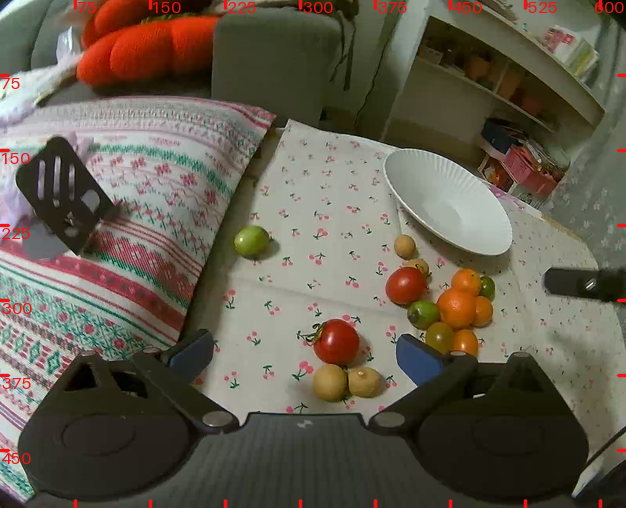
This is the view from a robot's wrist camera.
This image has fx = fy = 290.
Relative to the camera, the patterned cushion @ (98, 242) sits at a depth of 178 mm.
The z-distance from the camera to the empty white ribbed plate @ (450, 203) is 408 mm.
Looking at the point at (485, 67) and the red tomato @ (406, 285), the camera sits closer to the red tomato @ (406, 285).
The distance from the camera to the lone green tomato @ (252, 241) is 279 mm.
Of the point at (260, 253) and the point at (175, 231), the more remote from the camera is the point at (260, 253).
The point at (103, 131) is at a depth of 272 mm.
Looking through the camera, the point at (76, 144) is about 234 mm away.
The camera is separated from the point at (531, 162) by 942 mm.
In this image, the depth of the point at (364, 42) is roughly 923 mm.
